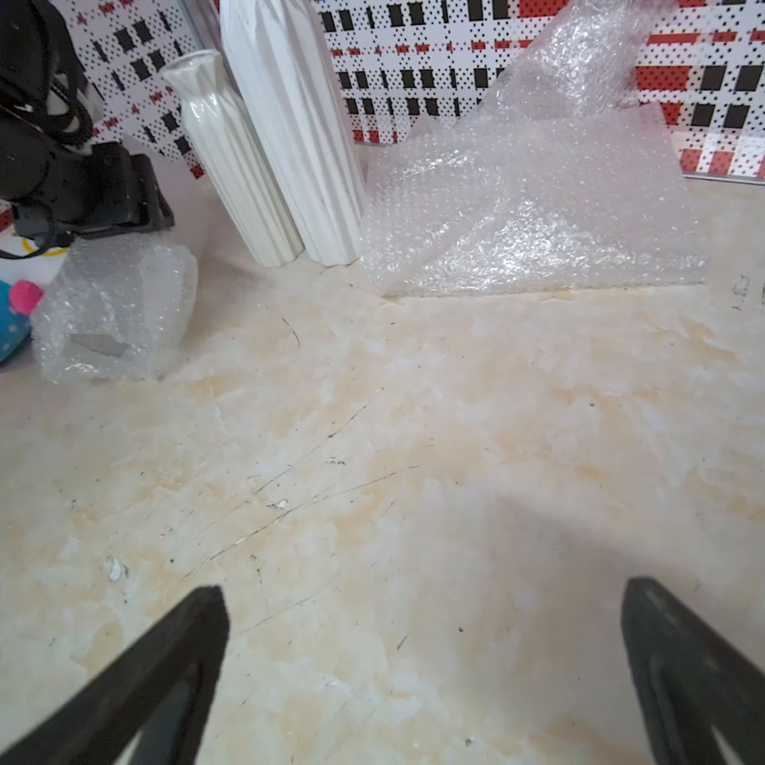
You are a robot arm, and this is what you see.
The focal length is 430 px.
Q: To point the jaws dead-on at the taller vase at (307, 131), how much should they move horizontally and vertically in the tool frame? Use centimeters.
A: left by 9.9 centimeters / up by 9.9 centimeters
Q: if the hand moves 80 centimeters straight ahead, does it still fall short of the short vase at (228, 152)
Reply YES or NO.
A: NO
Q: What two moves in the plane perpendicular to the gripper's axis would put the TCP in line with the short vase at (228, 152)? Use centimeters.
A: left by 17.8 centimeters / up by 8.4 centimeters
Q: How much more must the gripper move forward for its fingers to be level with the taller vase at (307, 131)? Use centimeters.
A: approximately 34.8 centimeters
